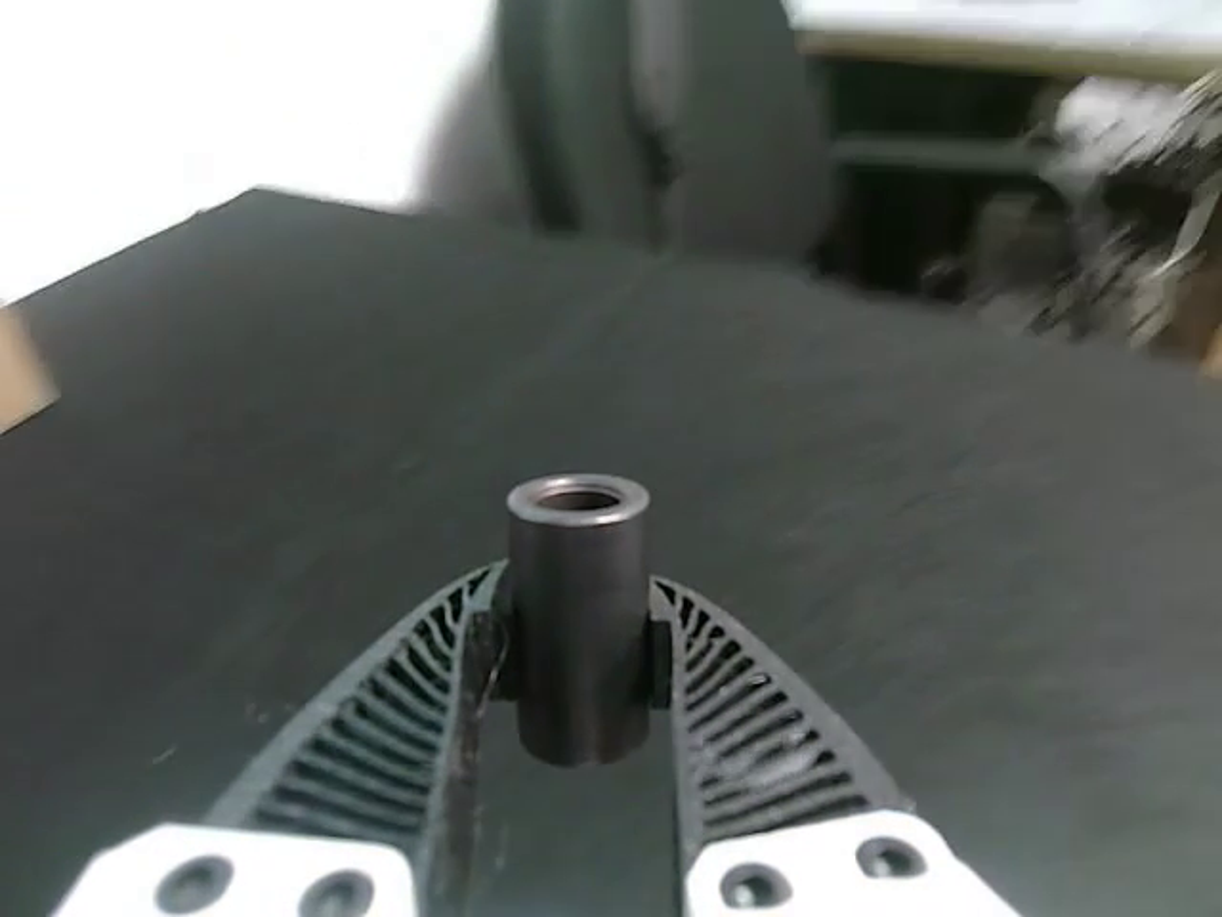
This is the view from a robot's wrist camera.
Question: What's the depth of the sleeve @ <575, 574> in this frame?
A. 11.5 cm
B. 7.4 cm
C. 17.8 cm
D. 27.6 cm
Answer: A

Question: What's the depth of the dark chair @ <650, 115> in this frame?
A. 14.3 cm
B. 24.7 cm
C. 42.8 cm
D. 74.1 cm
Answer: D

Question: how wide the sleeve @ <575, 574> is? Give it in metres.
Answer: 0.020 m

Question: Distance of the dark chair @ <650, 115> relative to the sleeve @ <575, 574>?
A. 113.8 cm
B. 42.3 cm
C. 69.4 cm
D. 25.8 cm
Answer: C

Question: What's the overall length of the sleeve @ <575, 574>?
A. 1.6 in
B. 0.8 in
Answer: A

